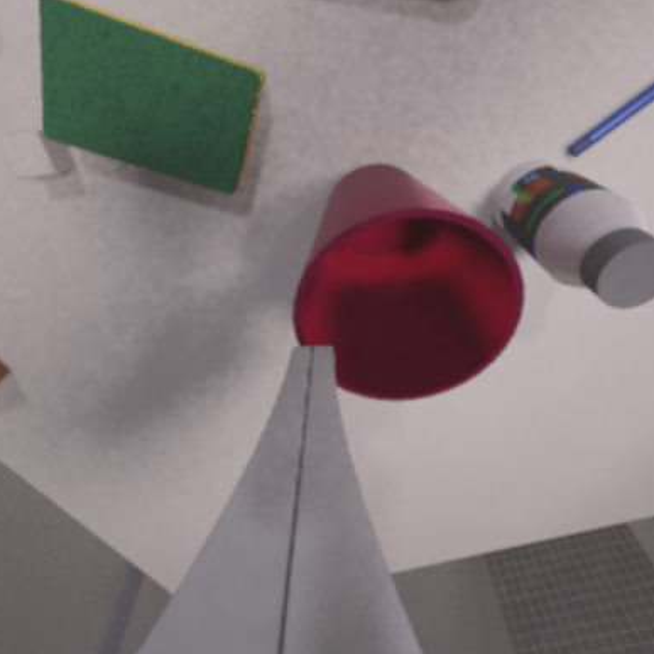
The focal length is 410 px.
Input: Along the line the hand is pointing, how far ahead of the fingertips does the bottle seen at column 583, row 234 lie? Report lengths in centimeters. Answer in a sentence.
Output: The along-axis distance from the fingertips to the bottle seen at column 583, row 234 works out to 3.8 centimeters.
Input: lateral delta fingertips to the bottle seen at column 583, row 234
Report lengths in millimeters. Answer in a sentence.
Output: Measured left/right from the fingertips, the bottle seen at column 583, row 234 sits 110 millimeters right.
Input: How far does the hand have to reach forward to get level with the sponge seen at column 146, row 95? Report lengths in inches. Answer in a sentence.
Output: The forward distance from the fingertips along the gripper's axis to the sponge seen at column 146, row 95 is 3.2 inches.
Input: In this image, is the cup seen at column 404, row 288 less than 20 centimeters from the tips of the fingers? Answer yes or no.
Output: yes
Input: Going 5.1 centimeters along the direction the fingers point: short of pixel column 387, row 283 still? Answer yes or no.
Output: yes
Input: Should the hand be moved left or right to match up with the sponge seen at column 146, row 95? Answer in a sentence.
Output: Aligning the TCP with the sponge seen at column 146, row 95 requires a shift to the left.
